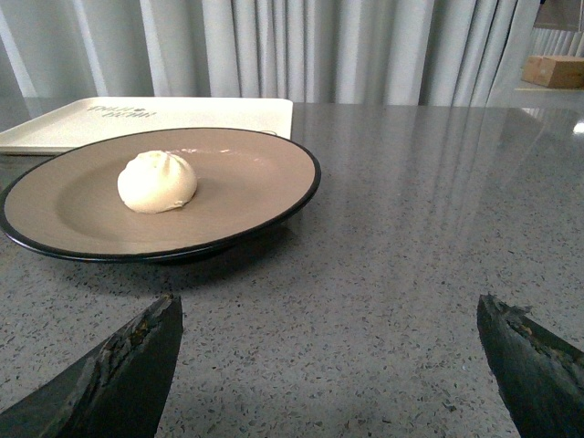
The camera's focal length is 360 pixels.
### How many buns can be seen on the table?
Just one

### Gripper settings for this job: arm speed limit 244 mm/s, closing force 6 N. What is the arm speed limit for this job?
The arm speed limit is 244 mm/s.

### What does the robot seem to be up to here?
It seems to be handling a pale bun that sits in a round, dark-rimmed dish.

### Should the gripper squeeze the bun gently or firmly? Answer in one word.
Gently

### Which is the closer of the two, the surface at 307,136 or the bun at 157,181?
the bun at 157,181

